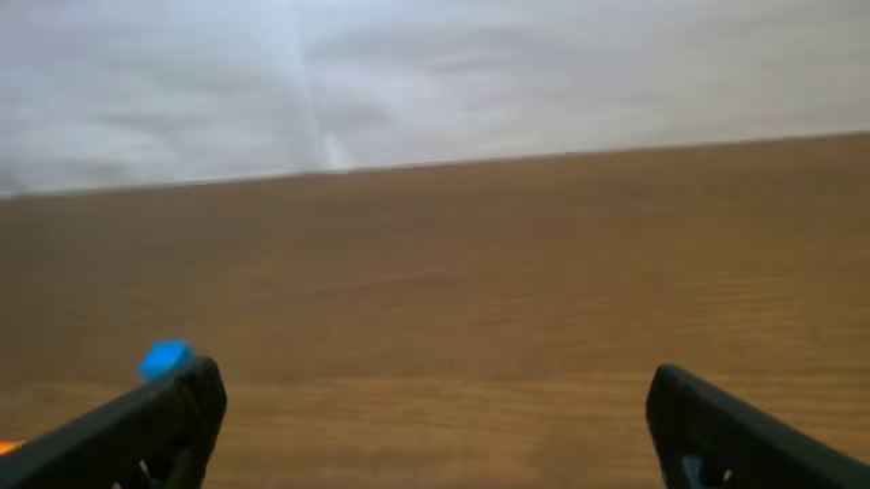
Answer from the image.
Input: Does aligning the hand with the blue cube near (170, 355) involve moving right? Yes or no?
Output: no
Input: What's the depth of the blue cube near (170, 355) in this frame? Answer in a sentence.
Output: The range from the camera to the blue cube near (170, 355) is 34 centimetres.
